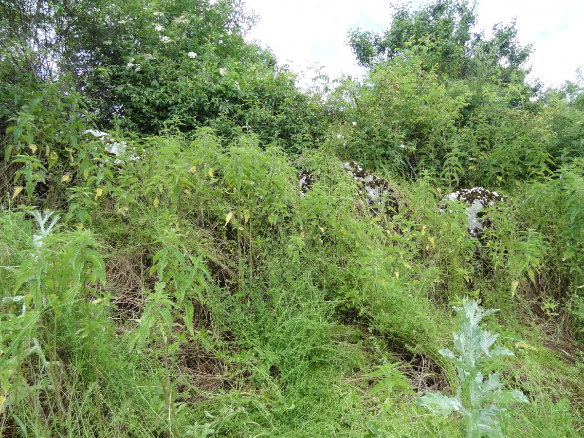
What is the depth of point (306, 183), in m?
3.934
